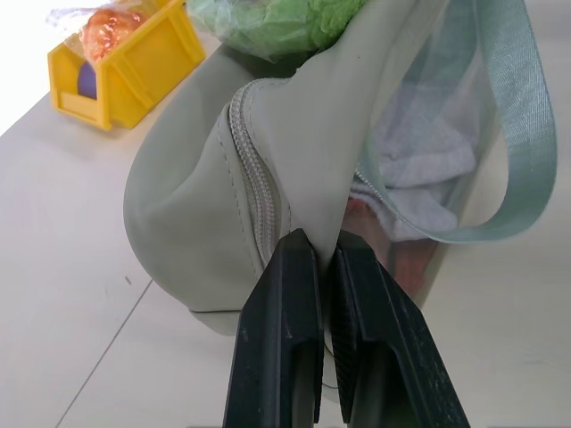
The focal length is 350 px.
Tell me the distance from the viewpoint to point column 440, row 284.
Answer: about 19.7 centimeters
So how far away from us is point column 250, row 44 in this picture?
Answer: about 11.8 centimeters
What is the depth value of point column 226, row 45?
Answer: about 14.0 centimeters
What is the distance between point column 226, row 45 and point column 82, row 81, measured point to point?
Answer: about 34.9 centimeters
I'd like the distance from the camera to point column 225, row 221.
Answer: about 10.6 centimeters
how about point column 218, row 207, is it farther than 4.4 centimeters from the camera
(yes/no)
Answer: yes
